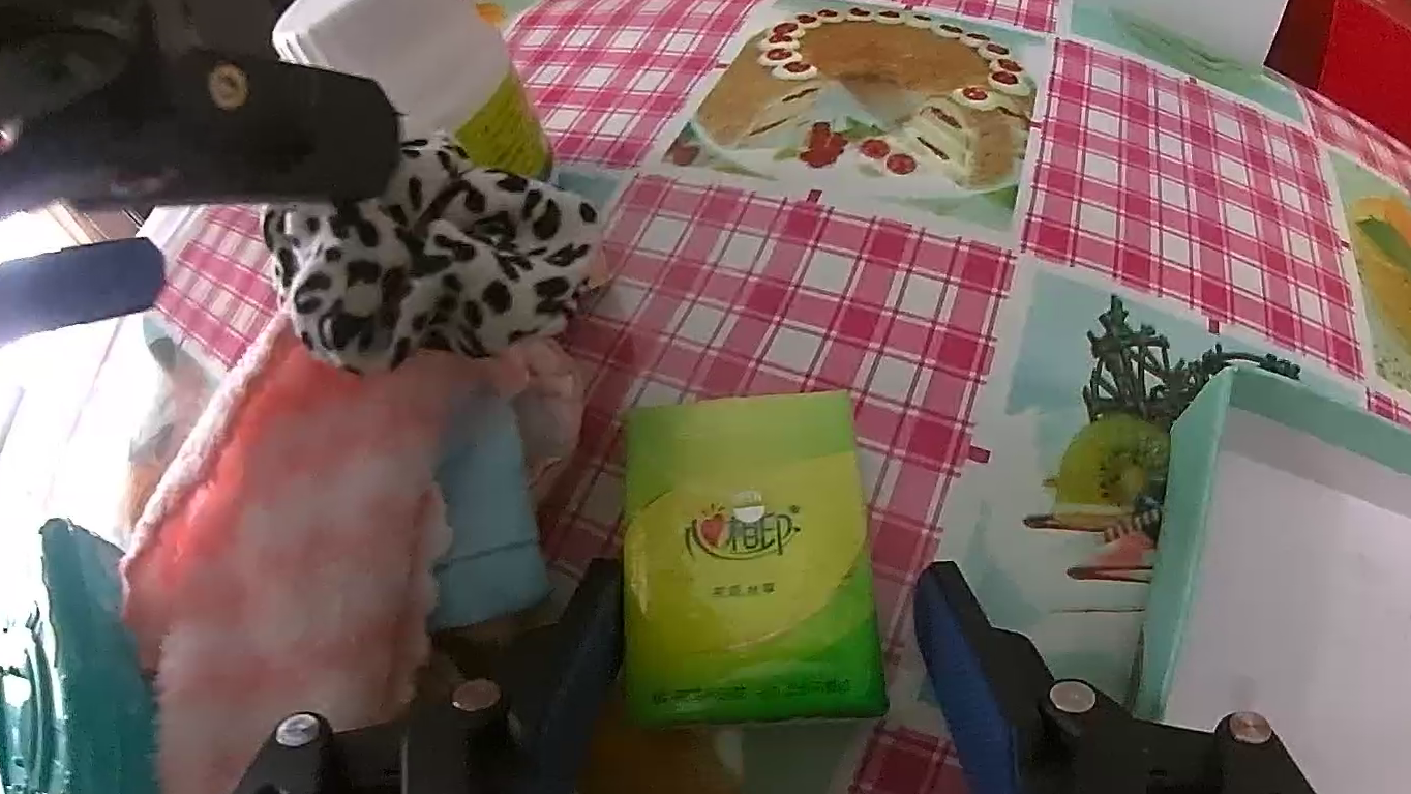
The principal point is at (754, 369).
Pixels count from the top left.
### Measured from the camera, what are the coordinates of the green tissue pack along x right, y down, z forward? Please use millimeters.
(-4, 28, 113)

